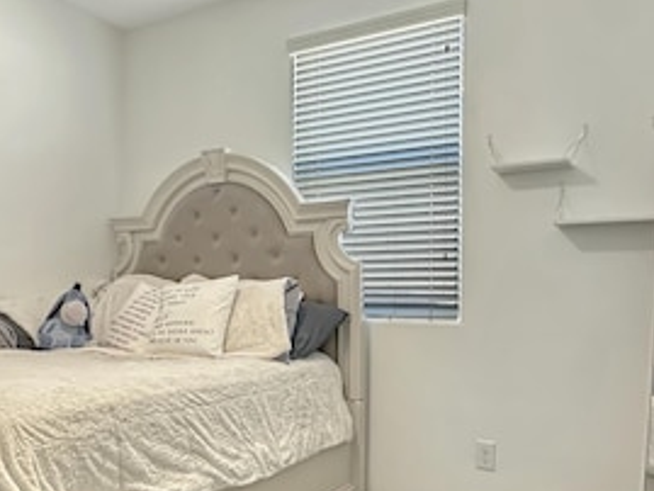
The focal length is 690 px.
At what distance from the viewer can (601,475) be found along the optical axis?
277cm

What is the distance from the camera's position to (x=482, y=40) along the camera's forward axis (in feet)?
10.0

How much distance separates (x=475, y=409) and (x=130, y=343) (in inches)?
57.2

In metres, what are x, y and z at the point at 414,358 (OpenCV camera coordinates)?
(0.36, 0.50, 3.12)

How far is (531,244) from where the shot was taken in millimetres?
2918

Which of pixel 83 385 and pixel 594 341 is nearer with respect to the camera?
pixel 83 385

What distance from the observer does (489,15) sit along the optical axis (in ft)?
9.96

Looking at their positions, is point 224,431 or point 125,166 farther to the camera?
point 125,166

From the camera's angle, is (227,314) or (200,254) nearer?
(227,314)

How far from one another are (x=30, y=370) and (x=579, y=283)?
80.6 inches

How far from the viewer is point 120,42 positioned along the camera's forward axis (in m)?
3.97

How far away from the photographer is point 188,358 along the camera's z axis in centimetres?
261

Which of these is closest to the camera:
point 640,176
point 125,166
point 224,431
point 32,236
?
point 224,431

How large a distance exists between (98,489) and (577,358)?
1.90m

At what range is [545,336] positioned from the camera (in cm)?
288

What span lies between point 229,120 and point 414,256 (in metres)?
1.23

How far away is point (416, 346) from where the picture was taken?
3.12m

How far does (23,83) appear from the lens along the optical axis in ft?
10.9

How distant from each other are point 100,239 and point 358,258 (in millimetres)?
1513

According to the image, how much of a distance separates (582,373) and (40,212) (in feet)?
8.47

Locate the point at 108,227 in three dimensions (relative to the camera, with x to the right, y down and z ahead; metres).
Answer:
(-1.28, -0.10, 3.84)

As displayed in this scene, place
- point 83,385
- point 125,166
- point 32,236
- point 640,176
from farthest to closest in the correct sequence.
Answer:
1. point 125,166
2. point 32,236
3. point 640,176
4. point 83,385

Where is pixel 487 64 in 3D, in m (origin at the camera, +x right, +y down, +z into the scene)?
(0.64, -0.75, 3.04)
